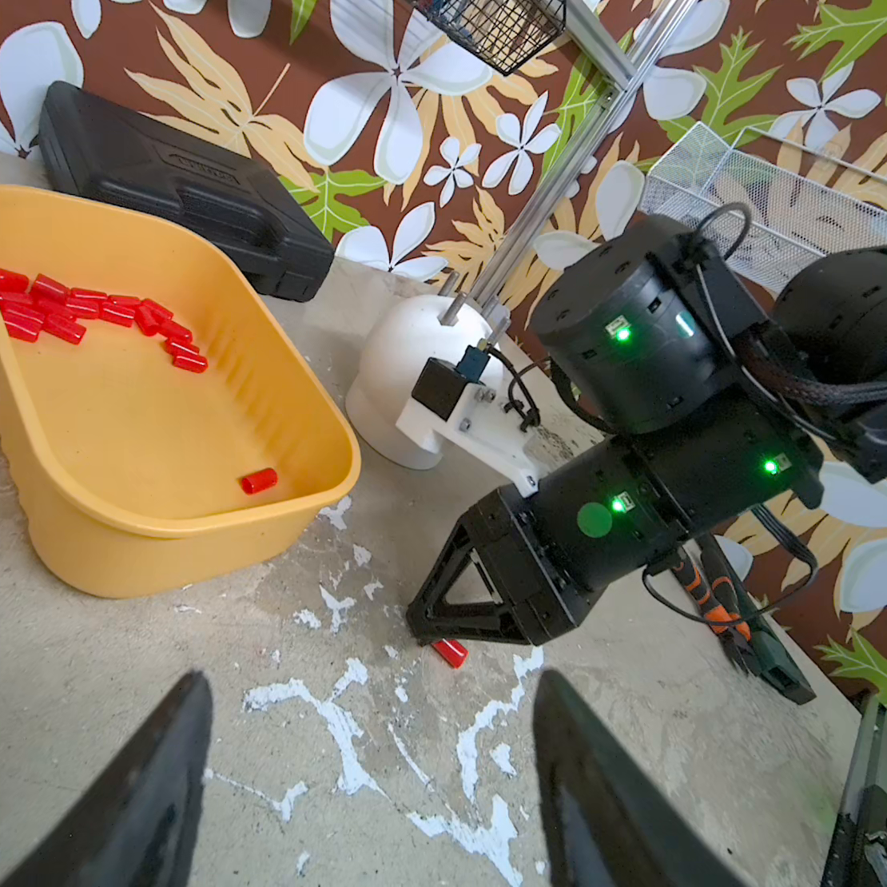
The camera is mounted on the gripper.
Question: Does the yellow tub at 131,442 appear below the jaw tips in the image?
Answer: no

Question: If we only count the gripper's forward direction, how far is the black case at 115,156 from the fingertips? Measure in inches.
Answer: 15.4

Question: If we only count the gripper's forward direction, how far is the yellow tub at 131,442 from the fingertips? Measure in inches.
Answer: 7.8

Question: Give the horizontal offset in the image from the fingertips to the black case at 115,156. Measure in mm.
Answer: 205 left

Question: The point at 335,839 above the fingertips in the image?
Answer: no

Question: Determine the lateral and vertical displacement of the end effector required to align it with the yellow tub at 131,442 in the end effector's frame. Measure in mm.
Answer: 140 left and 70 down

